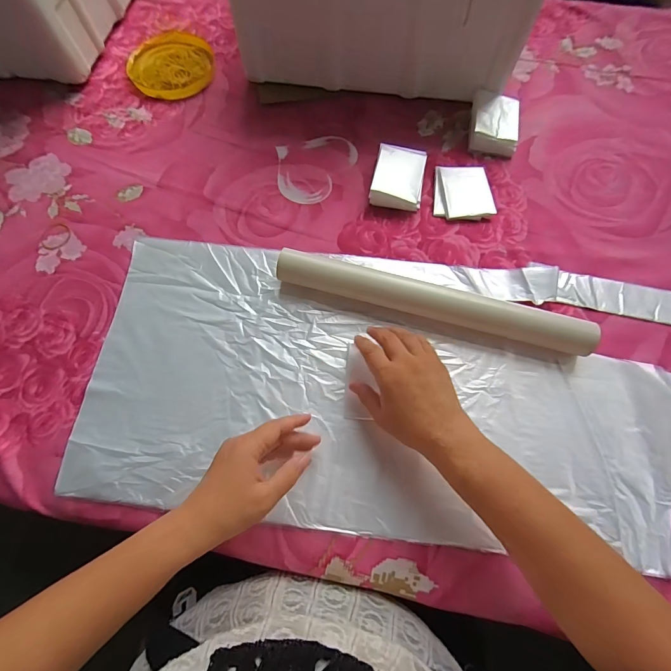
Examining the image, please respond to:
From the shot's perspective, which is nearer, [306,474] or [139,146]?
[306,474]

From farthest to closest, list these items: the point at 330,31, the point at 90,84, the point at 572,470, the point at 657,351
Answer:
the point at 90,84 > the point at 330,31 > the point at 657,351 > the point at 572,470

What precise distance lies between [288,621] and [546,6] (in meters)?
0.941

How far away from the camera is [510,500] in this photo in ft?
0.901

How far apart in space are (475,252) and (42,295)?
54.4 cm

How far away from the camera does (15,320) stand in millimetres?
428

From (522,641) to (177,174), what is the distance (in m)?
0.694

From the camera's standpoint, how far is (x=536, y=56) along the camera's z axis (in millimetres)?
575

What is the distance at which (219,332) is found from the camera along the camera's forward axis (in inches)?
16.63

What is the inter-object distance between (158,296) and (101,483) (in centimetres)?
21.3

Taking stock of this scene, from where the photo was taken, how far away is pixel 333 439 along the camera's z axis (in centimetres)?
37.9

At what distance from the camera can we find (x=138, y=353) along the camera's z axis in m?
0.416

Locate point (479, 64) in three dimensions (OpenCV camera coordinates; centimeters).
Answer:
(19.8, -37.2, 49.0)

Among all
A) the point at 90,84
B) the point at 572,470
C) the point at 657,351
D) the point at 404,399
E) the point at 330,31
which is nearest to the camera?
the point at 404,399

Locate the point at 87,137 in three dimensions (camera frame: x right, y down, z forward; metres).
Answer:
(-0.363, -0.290, 0.523)

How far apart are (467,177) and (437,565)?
461mm

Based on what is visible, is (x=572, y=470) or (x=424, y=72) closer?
(x=572, y=470)

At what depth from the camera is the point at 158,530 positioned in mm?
277

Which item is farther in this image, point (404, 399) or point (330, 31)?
point (330, 31)

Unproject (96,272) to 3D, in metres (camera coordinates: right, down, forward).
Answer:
(-0.306, -0.081, 0.456)

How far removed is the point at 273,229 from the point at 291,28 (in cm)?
27.1

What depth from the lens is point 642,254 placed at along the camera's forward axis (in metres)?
0.448

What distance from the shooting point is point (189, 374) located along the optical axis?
40.9 cm
